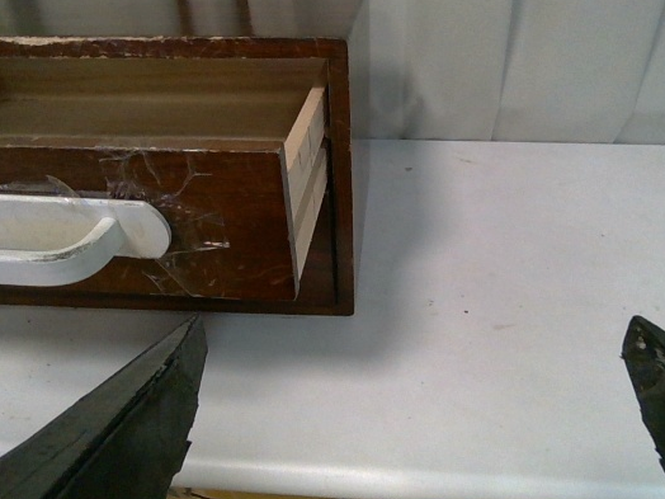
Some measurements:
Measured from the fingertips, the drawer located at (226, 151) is 13 centimetres away.
